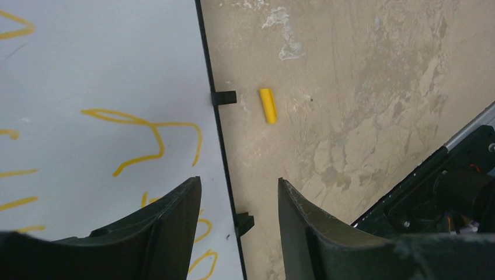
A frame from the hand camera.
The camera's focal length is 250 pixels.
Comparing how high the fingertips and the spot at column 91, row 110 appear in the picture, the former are lower.
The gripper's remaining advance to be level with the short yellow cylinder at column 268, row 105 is 13.9 cm.
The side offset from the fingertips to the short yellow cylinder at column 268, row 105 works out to 2.7 cm to the right.
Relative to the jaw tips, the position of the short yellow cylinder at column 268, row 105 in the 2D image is higher.
